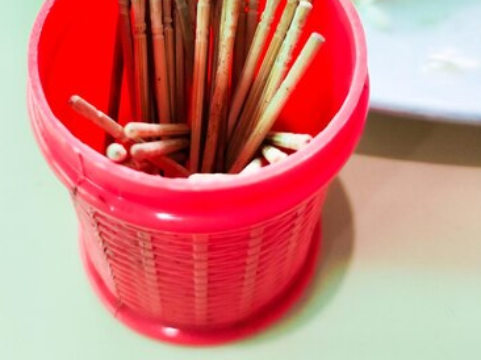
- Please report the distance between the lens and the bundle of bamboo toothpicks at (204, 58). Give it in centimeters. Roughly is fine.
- The bundle of bamboo toothpicks at (204, 58) sits about 20 cm away.
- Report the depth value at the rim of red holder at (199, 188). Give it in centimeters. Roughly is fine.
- I'd estimate 18 cm.
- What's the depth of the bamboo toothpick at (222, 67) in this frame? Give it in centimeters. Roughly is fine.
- Depth: 20 cm.
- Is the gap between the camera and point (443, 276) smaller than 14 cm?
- no
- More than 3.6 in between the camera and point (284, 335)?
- yes
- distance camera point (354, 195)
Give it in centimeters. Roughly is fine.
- 24 cm from the camera.
